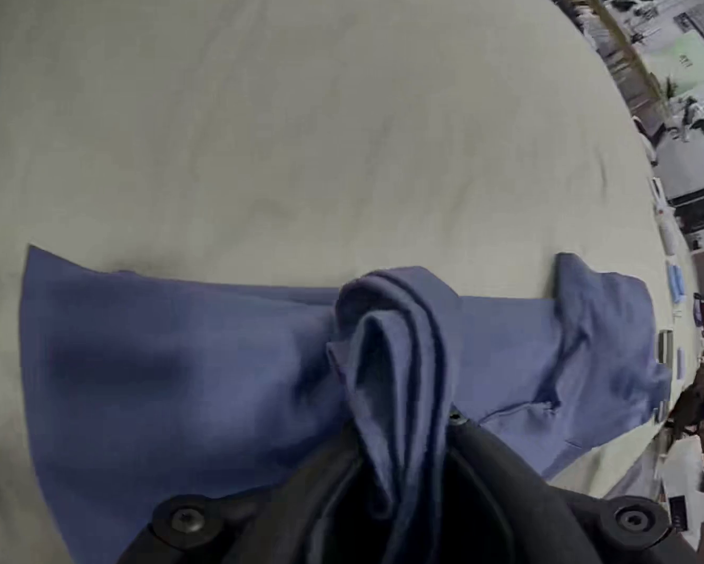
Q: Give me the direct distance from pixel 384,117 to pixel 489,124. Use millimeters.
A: Roughly 94 mm.
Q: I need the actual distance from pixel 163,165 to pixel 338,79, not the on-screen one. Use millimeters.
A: Roughly 98 mm.
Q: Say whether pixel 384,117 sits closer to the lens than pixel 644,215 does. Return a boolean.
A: True
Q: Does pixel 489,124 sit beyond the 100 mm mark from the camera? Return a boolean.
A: True
